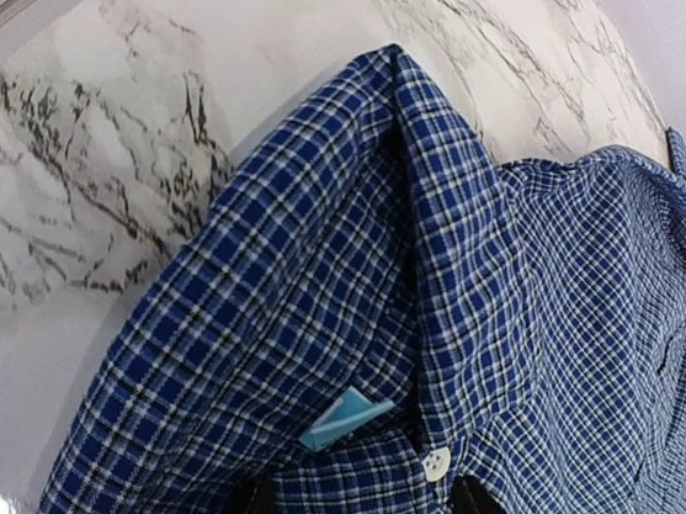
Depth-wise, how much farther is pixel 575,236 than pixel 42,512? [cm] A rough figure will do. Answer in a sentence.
The gap is 9 centimeters.
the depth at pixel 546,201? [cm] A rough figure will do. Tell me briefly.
15 centimeters.
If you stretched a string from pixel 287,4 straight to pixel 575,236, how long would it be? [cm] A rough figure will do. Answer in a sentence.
I'd say 14 centimeters.
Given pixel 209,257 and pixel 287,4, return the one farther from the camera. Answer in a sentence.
I'd go with pixel 287,4.
